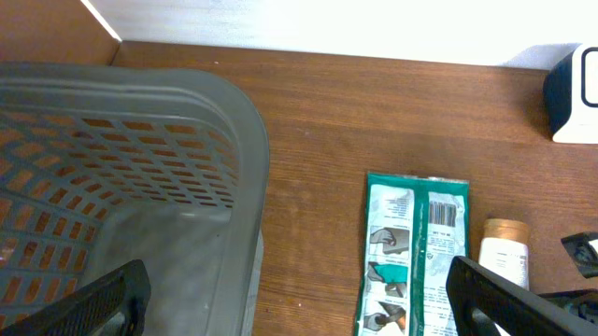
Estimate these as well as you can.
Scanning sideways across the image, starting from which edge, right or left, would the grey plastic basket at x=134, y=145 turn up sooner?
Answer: Left
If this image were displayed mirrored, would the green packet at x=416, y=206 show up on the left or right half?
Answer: Left
